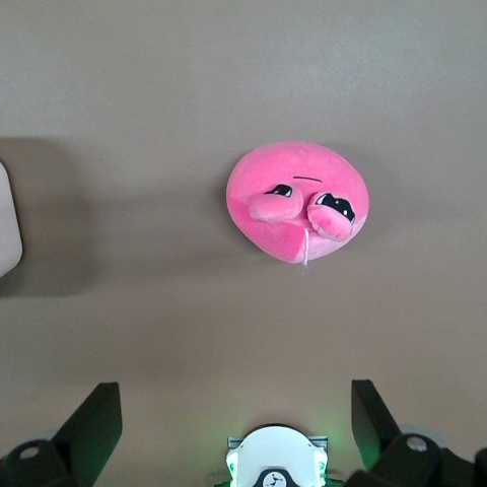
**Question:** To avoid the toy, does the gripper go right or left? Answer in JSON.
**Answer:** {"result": "left"}

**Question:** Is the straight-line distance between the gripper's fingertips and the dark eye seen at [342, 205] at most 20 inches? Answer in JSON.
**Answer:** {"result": true}

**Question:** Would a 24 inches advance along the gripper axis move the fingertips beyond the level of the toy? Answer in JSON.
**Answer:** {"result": true}

